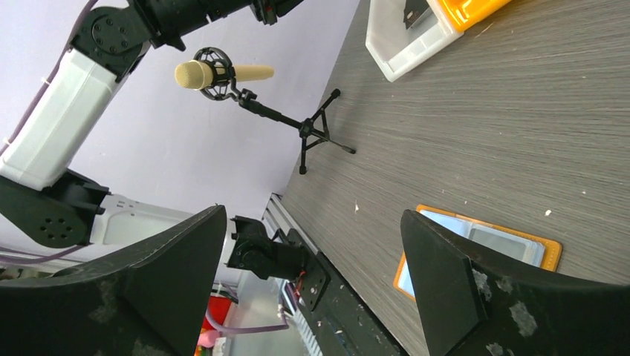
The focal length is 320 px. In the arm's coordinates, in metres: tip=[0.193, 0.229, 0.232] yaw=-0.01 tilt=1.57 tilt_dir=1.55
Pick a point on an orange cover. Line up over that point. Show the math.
Orange cover: at (552, 245)
Where the gripper would land: (564, 299)
Error right in the picture ≈ 0.013 m, after correcting for the viewing angle (in raw pixels, the point is left of the landing spot)
Error up in the picture ≈ 0.038 m
Picture right, in the arm's axes = (cos(yaw), sin(yaw)) = (cos(-0.01), sin(-0.01)) = (1.000, -0.010)
Picture up, in the arm's axes = (-sin(yaw), cos(yaw)) = (0.010, 1.000)
Move = error right × picture right + error up × picture up = 0.013 × (1.000, -0.010) + 0.038 × (0.010, 1.000) = (0.013, 0.038) m
Target = tip + move = (0.193, 0.229) + (0.013, 0.038) = (0.206, 0.267) m
Distance to move = √(0.013² + 0.038²) = 0.040 m
Already lined up (within 0.02 m)? 0.040 ≥ 0.02, so no
